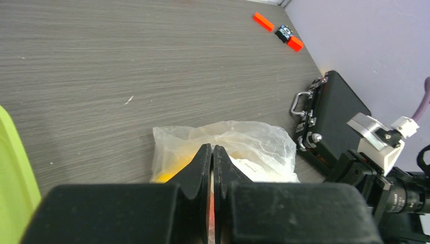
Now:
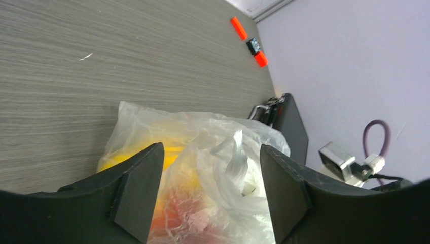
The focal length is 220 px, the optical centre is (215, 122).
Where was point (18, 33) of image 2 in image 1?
[83, 99]
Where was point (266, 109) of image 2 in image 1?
[309, 94]
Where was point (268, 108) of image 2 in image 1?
[311, 92]
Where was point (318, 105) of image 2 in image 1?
[373, 74]
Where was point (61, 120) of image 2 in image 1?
[121, 153]
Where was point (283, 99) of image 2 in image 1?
[325, 79]
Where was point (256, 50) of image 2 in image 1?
[288, 36]
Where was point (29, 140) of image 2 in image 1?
[103, 173]
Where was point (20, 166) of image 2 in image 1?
hidden
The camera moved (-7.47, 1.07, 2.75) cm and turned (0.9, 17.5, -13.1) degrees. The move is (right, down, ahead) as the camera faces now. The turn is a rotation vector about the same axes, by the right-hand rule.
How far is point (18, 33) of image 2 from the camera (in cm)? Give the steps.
Match in image 1: (83, 99)
Lens distortion: small
Without the rotation = (83, 99) rotated by (-0.9, -17.5, 13.1) degrees = (-20, 50)
Shift in x = -20 - 18 = -38 px
Pixels from centre = -20 - 215 = -235 px
Depth = (focal length * move right - pixels from centre * move ahead) / shift = (220 * (-7.47) - (-235) * 2.75) / (-38) = (-1643.4 - (-646.25)) / (-38) = -997.15 / (-38) = 26.2 cm
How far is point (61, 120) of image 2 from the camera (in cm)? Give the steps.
Match in image 1: (121, 153)
Lens distortion: small
Without the rotation = (121, 153) rotated by (-0.9, -17.5, 13.1) degrees = (20, 128)
Shift in x = 20 - 61 = -41 px
Pixels from centre = 20 - 215 = -195 px
Depth = (focal length * move right - pixels from centre * move ahead) / shift = (220 * (-7.47) - (-195) * 2.75) / (-41) = (-1643.4 - (-536.25)) / (-41) = -1107.15 / (-41) = 27.0 cm
